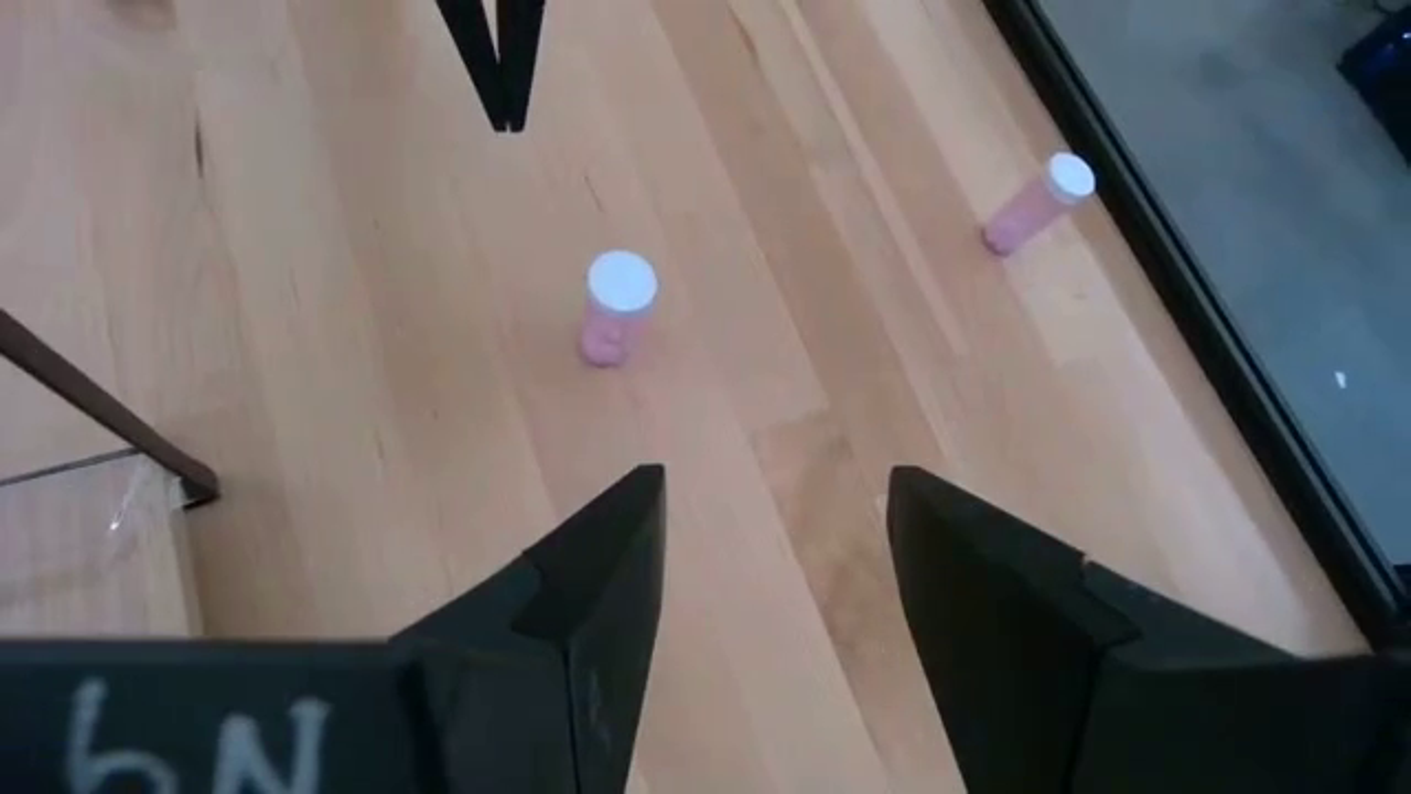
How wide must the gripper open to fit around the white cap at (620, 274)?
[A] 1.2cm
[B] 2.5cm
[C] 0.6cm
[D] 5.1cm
B
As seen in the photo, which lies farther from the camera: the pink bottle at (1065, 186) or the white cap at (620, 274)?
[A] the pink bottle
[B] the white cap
A
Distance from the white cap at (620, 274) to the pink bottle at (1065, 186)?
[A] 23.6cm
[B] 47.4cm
A
